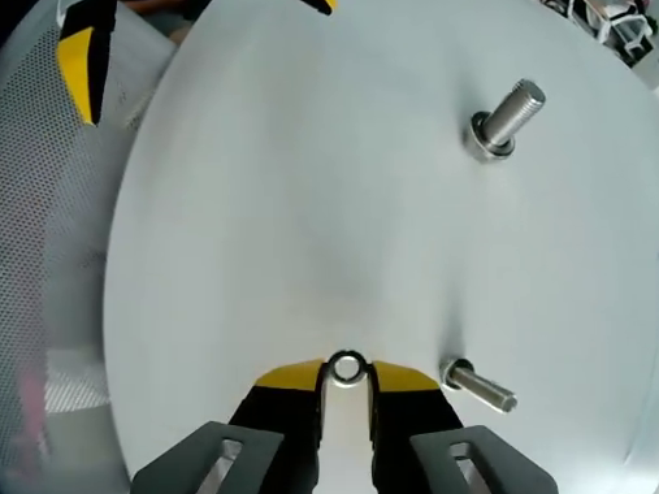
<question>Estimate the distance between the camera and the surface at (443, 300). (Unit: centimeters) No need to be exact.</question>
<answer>15 centimetres.</answer>
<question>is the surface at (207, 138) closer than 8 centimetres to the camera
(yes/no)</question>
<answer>No.</answer>
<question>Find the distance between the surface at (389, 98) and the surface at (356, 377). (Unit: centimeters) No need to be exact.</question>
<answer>17 centimetres.</answer>
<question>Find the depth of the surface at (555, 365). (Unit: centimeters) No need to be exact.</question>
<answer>14 centimetres.</answer>
